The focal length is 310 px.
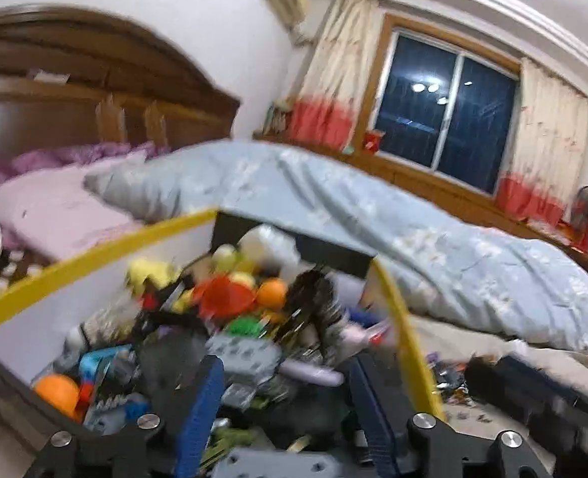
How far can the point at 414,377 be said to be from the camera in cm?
23.0

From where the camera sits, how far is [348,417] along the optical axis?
16.0cm

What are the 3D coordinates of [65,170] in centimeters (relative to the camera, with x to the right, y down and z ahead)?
(-57.3, -19.9, 61.7)

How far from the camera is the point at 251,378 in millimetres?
177

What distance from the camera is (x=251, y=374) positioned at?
0.585 feet

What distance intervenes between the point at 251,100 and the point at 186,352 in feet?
7.617

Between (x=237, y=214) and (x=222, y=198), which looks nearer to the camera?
(x=237, y=214)

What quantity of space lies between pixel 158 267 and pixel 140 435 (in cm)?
31.3

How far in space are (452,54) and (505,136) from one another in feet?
3.134

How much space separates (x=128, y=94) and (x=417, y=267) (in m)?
1.169

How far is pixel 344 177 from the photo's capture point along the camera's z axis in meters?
0.895

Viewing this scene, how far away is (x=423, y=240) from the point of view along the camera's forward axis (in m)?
0.709

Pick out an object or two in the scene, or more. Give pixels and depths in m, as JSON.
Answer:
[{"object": "yellow-rimmed box", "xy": [97, 257], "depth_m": 0.267}, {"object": "blue quilt", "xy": [388, 225], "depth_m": 0.746}, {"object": "orange ball", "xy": [56, 392], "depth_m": 0.131}]

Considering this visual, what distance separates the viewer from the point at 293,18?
208.6cm

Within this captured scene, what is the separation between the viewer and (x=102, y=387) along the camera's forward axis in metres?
0.148

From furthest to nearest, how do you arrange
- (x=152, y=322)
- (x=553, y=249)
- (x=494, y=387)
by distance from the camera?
(x=553, y=249) → (x=152, y=322) → (x=494, y=387)

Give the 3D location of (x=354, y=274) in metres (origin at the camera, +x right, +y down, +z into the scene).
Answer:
(0.112, 0.064, 0.558)

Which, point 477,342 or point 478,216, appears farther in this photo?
point 478,216
